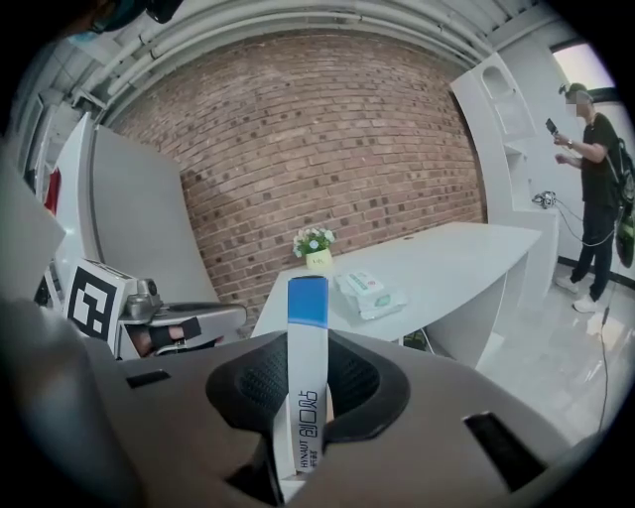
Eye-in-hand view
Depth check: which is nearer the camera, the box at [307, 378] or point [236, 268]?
It's the box at [307, 378].

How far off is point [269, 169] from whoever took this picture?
It's about 68.2 cm away.

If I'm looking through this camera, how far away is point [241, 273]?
The camera is 77.7 cm from point [241, 273].

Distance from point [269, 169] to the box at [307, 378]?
It's about 82.3 cm.

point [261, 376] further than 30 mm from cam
yes

